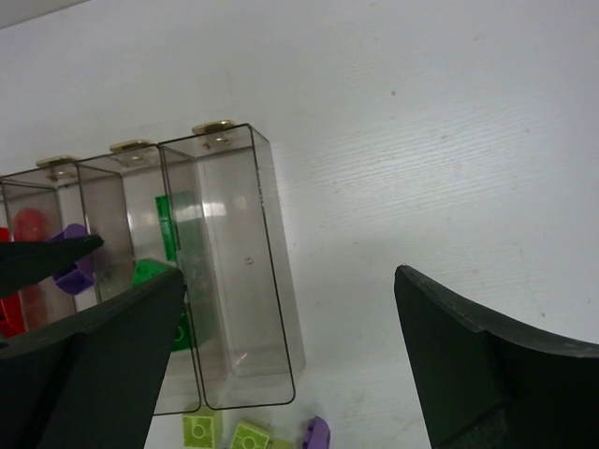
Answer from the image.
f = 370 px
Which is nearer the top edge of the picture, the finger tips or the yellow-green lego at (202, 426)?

The finger tips

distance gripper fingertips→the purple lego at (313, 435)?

236 mm

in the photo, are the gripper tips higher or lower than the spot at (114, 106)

Lower

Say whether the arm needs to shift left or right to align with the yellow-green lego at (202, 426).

Left

